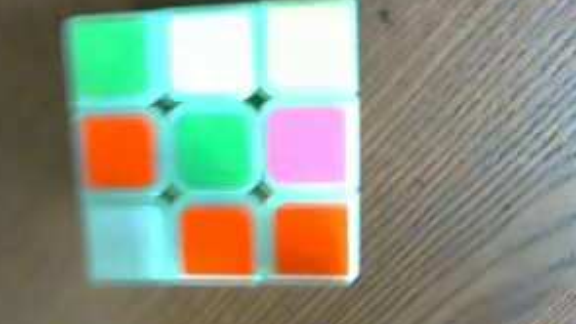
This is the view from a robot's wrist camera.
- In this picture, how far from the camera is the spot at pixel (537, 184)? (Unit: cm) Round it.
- 19 cm.
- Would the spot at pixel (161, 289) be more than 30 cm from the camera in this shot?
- No.
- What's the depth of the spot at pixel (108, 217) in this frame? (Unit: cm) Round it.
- 13 cm.
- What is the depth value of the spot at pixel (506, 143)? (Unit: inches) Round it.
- 7 in.
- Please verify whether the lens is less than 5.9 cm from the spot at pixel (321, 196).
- No.
